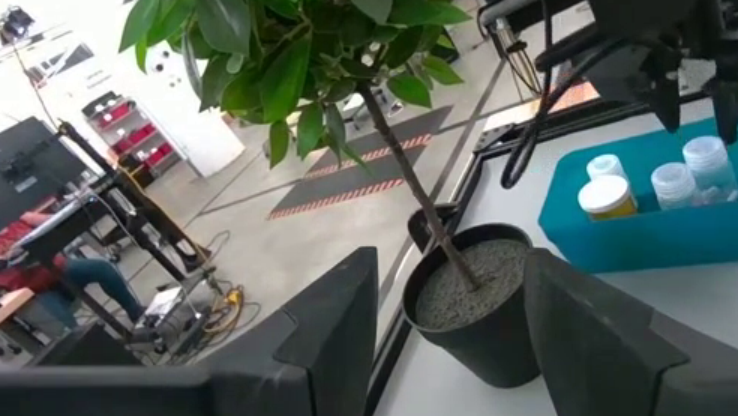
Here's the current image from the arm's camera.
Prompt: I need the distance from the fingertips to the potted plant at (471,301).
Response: 293 mm

